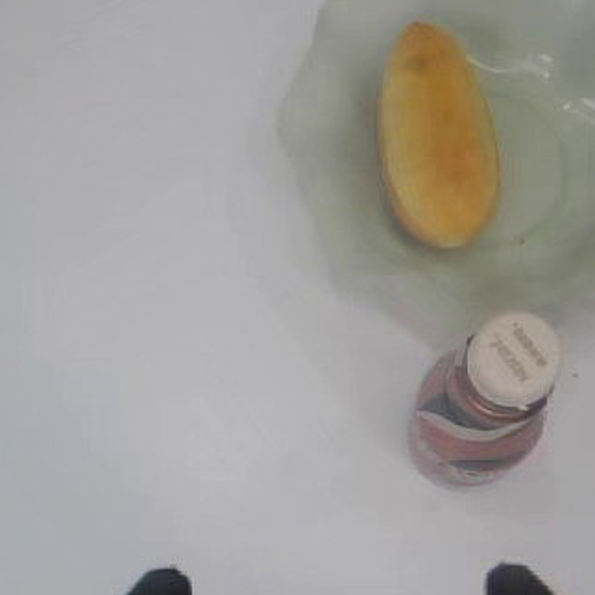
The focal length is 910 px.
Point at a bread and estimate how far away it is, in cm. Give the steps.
Pixel: (438, 156)
Edges: (417, 22), (452, 246)
Apparent size = √((452 − 417)² + (246 − 22)²) = 227 px
Physical size ≈ 11.8 cm
Depth = focal length × physical size ÷ apparent size = 910 × 11.8 ÷ 227 = 47.3 cm
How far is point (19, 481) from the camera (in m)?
0.48
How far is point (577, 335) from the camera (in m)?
0.48
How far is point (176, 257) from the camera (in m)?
0.50
